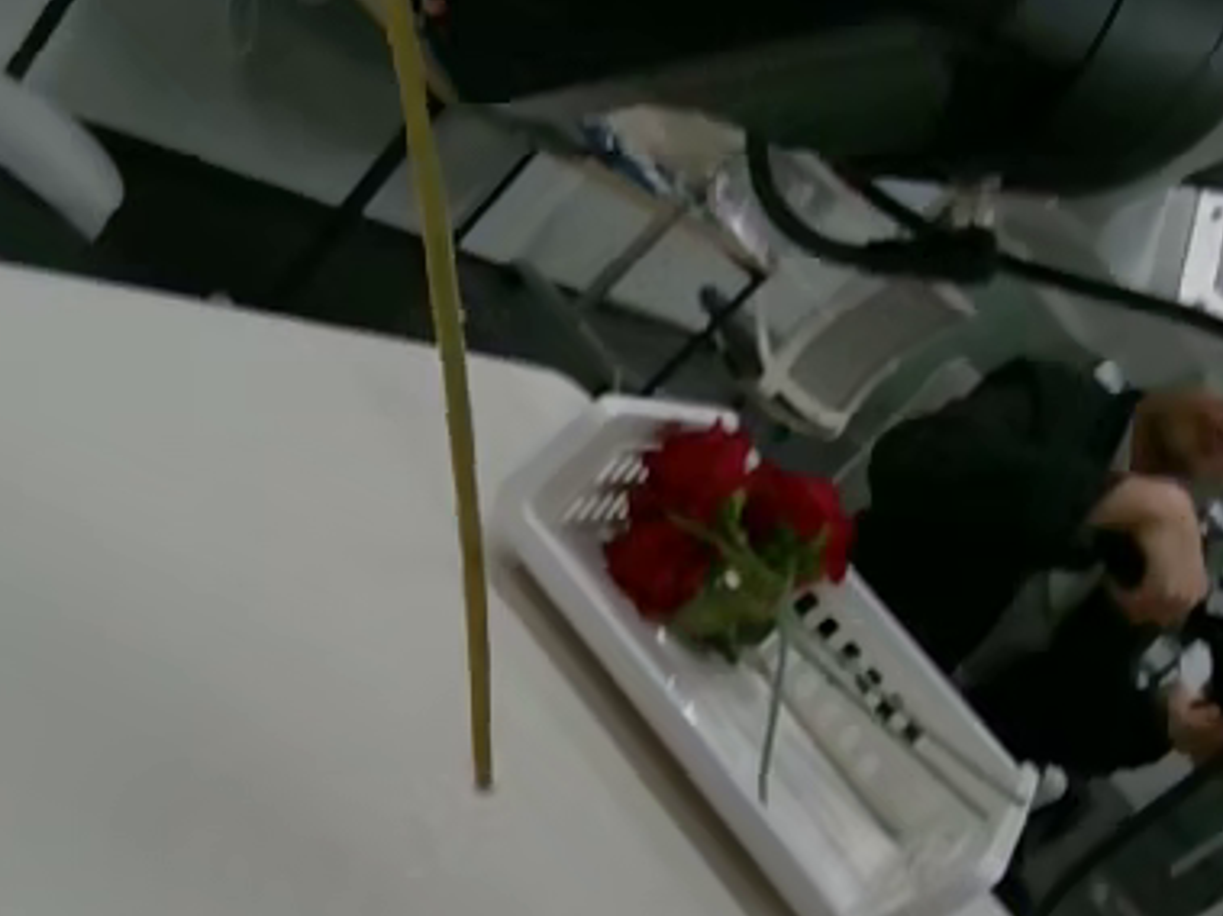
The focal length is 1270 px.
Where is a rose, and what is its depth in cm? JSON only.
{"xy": [772, 507], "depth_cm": 88.6}
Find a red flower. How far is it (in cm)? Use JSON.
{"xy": [659, 572], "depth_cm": 86.1}
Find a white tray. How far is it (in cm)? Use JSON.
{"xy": [882, 795], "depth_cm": 94.8}
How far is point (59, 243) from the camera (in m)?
2.202
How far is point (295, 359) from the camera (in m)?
0.796
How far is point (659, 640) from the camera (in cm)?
87.6
